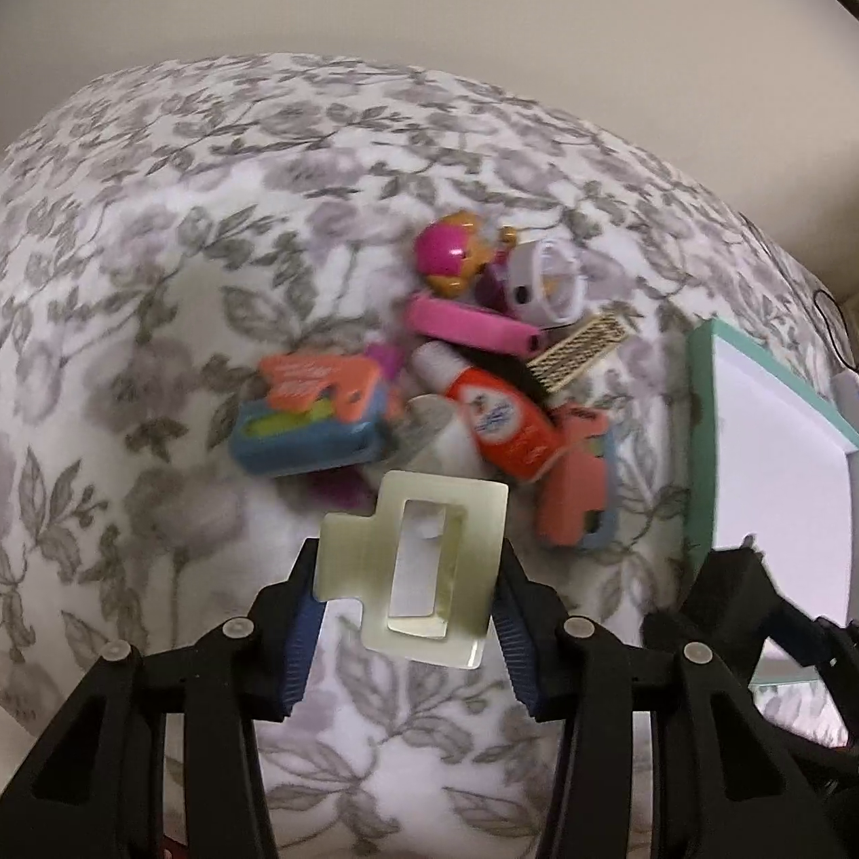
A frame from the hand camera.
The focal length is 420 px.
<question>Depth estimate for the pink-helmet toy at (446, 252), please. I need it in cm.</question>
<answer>20.1 centimeters</answer>
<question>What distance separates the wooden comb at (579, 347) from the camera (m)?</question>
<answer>0.211 meters</answer>
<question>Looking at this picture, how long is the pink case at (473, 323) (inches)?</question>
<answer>2.6 inches</answer>
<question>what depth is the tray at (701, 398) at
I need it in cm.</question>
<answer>21.2 centimeters</answer>
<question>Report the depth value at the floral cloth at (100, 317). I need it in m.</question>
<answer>0.198 meters</answer>
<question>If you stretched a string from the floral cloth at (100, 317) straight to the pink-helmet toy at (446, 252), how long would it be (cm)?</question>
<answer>20.9 centimeters</answer>
